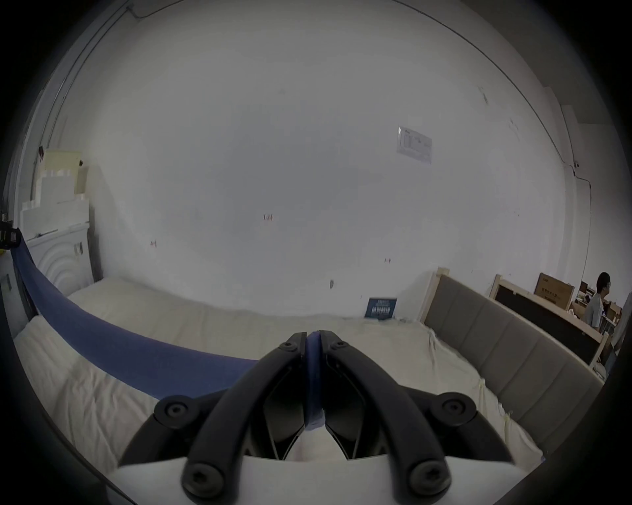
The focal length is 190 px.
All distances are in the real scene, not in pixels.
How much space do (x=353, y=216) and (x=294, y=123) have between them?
514 mm

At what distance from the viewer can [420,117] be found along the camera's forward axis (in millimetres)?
753

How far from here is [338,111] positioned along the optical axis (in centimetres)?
72.0

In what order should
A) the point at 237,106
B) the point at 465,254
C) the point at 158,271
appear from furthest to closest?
the point at 465,254 > the point at 158,271 > the point at 237,106

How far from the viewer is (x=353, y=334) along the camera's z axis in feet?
2.563

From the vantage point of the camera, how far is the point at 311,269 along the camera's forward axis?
88.7 cm

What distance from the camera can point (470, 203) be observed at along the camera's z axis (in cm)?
89.6

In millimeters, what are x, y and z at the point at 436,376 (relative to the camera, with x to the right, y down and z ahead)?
(441, 456, 498)

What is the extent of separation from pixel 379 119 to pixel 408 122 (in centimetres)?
17.6

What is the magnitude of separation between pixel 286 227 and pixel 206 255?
16.48 inches

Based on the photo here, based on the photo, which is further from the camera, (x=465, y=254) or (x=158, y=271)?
(x=465, y=254)

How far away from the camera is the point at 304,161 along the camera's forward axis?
0.766 metres

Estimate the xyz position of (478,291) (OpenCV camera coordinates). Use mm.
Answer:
(1249, 296, 1076)

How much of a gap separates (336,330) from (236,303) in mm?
514

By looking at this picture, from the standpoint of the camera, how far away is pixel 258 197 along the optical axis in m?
0.782

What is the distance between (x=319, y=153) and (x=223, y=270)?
711mm

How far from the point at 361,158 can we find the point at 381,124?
22.8 centimetres

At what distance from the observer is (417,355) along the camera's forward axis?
2.065ft

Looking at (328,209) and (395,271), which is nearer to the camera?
(328,209)

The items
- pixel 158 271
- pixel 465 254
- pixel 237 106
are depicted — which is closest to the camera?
pixel 237 106

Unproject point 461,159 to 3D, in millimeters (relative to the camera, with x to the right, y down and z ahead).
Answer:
(886, -575, 826)

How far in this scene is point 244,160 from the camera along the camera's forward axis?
2.412ft

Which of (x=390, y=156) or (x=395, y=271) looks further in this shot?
(x=395, y=271)
